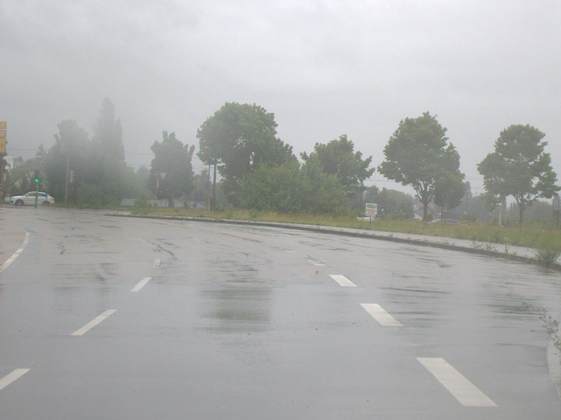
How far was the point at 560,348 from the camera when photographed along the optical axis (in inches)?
485

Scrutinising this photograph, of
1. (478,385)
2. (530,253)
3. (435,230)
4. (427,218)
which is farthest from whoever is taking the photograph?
(427,218)

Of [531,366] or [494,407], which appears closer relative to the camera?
[494,407]

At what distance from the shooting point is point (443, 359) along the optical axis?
41.6 ft

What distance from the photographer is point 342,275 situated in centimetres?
2415

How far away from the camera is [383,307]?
18.2 m

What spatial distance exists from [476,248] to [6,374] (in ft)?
106

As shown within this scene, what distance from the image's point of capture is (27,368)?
1121 cm

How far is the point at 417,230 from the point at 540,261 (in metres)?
19.0

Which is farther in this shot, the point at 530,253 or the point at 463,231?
the point at 463,231

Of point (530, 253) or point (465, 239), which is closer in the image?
point (530, 253)

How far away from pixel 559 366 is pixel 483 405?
2646 millimetres

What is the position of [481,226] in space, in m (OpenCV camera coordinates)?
(7.17, 0.60, 48.63)

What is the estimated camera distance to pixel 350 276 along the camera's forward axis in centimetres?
2378

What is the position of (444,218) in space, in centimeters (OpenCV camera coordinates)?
(689, 37, 5712)

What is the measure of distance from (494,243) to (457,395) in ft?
102

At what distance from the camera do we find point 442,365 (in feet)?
40.6

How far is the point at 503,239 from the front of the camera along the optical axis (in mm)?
45916

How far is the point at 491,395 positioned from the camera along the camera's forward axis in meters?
10.5

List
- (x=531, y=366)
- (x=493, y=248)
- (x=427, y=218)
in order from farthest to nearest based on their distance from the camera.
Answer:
(x=427, y=218) → (x=493, y=248) → (x=531, y=366)

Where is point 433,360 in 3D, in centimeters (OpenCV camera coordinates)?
(143, 140, 1272)

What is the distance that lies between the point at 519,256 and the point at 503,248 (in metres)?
2.00

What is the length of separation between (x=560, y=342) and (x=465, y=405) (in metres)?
2.84
